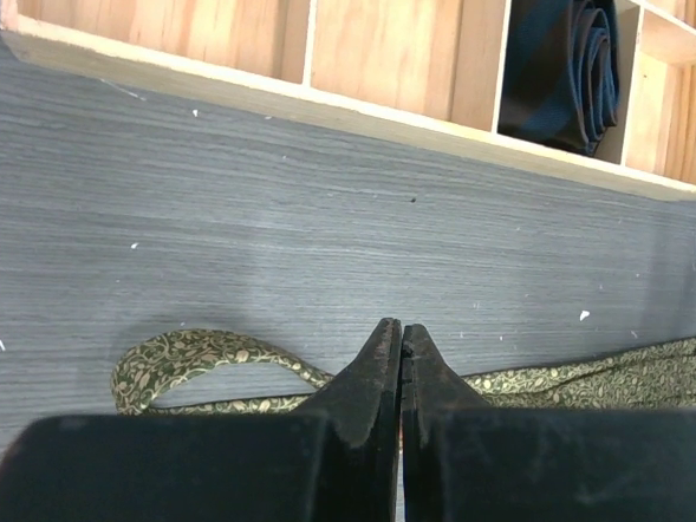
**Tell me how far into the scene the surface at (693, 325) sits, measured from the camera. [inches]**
I'd say 17.1 in.

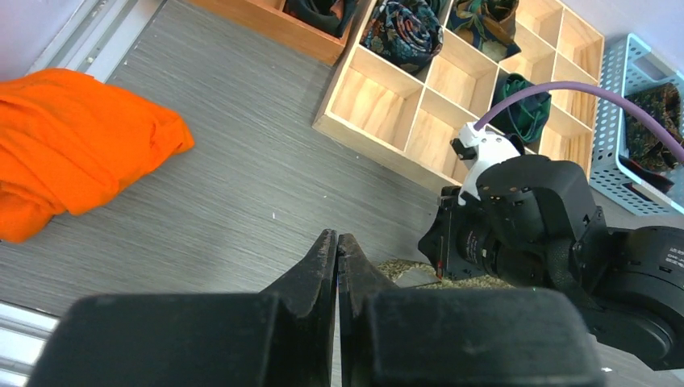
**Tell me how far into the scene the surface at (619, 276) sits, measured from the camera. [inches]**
I'd say 8.7 in.

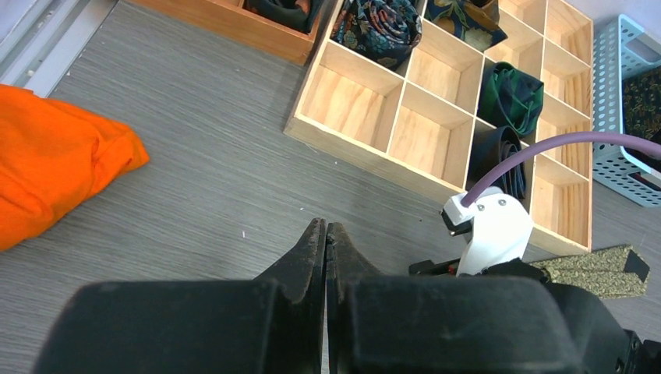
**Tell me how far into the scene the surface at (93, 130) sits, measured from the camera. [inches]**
I'd say 11.7 in.

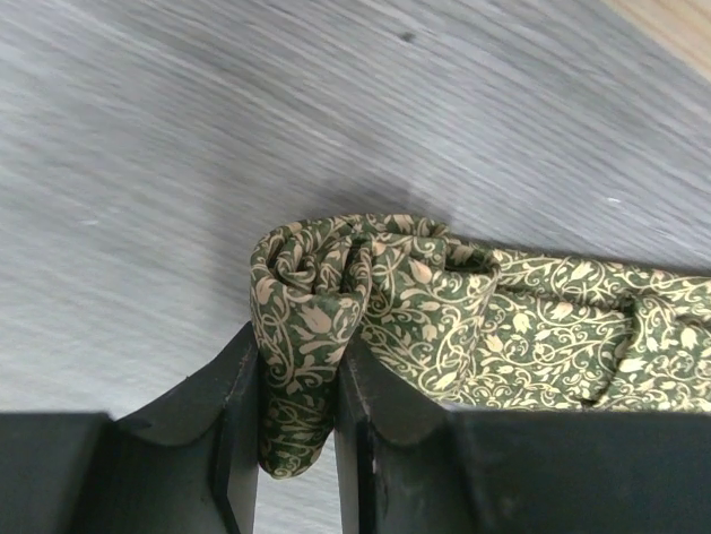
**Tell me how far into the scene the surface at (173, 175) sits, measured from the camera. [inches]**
I'd say 5.7 in.

